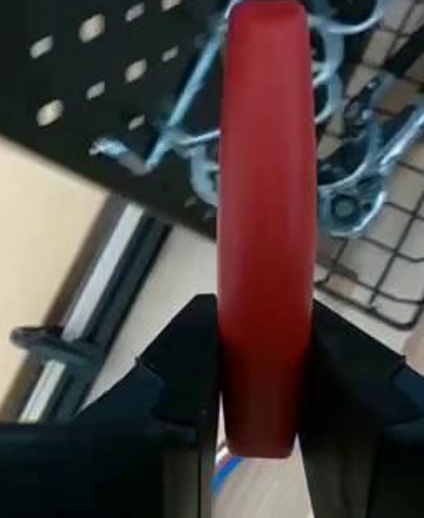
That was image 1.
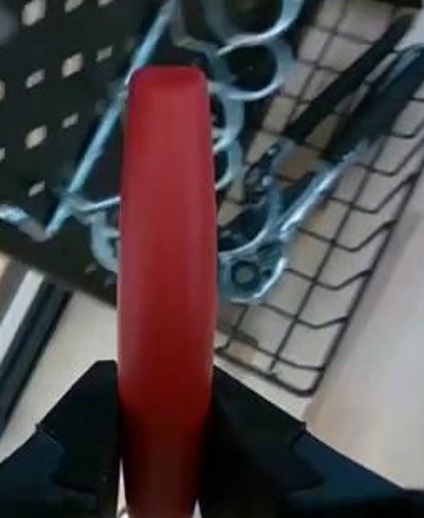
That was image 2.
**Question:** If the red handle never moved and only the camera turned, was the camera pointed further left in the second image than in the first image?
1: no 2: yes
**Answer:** 1

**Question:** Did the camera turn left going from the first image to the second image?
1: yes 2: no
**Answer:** 2

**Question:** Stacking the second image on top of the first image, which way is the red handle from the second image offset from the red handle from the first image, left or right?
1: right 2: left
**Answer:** 2

